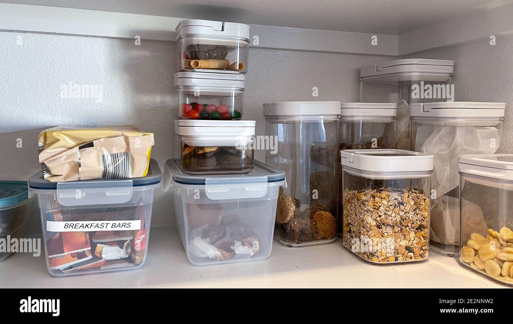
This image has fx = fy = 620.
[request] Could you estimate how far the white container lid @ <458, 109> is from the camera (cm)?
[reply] 88 cm
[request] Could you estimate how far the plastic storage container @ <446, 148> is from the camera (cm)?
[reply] 90 cm
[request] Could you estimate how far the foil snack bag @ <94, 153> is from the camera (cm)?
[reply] 79 cm
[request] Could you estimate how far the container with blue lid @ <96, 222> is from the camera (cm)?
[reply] 80 cm
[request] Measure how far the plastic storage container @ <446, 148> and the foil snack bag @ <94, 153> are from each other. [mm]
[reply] 500 mm
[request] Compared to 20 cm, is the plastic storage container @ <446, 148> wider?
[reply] no
